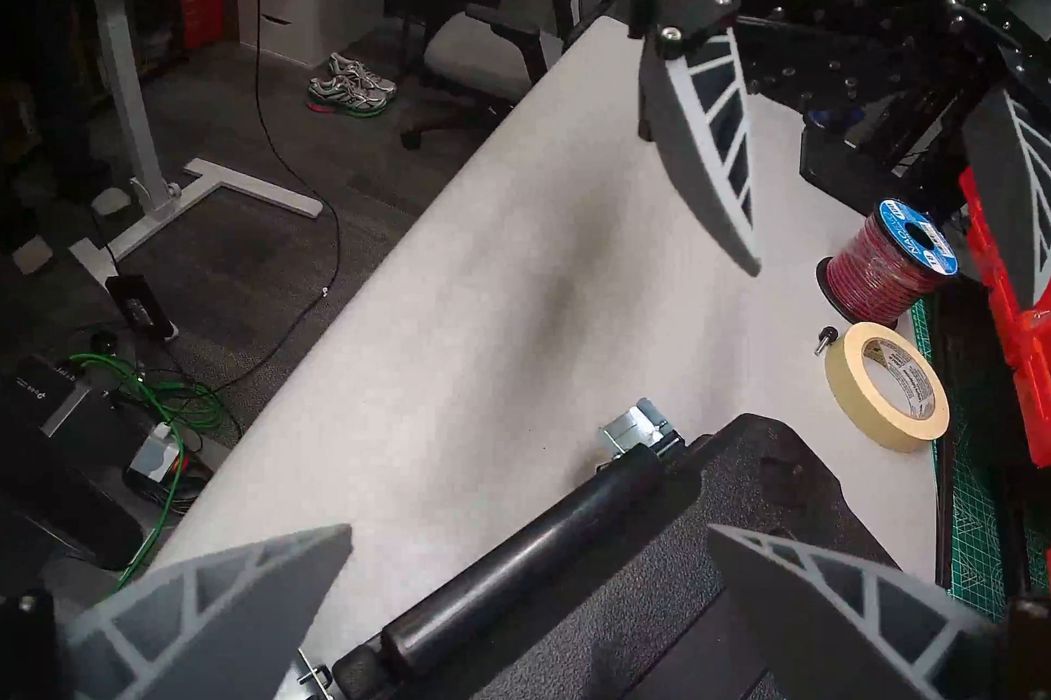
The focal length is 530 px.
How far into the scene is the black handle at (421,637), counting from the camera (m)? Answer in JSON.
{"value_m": 0.148}

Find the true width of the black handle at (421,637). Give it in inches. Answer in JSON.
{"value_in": 0.7}

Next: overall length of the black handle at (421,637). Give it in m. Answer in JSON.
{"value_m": 0.114}

